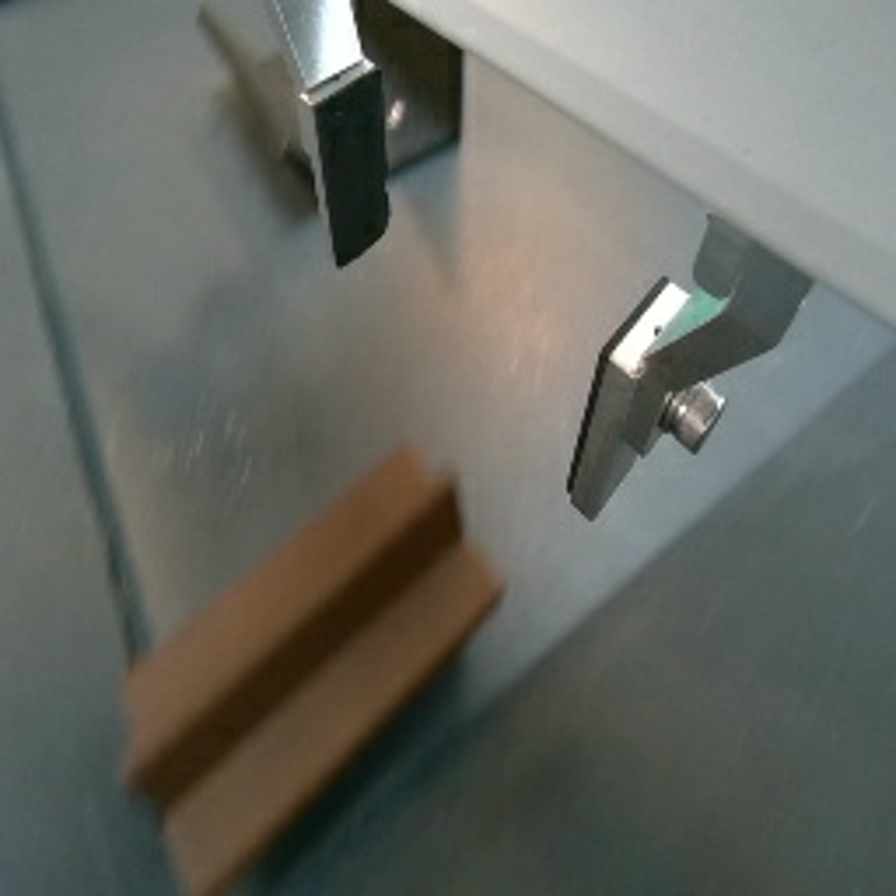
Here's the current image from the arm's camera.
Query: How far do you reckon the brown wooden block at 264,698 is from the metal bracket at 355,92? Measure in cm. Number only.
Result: 12.5
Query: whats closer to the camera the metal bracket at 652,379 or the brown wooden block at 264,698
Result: metal bracket
